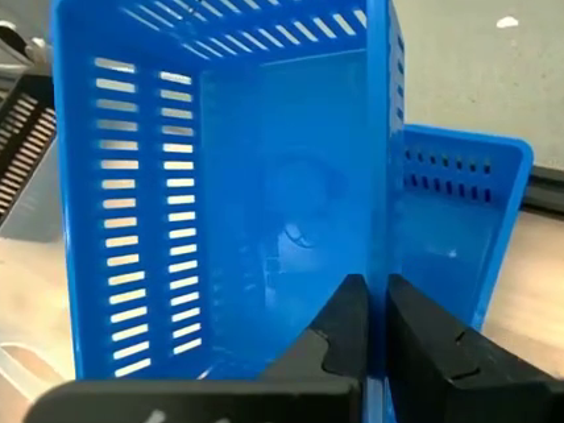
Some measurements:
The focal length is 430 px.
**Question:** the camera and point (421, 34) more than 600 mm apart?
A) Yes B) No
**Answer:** A

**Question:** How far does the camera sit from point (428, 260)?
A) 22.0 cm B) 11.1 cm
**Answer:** A

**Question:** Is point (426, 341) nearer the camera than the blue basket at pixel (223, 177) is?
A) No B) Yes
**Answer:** B

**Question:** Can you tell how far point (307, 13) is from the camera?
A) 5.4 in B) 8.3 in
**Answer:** A

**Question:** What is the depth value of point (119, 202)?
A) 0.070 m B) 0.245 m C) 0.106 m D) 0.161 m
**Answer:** D

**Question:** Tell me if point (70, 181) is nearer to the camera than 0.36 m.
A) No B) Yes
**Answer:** B

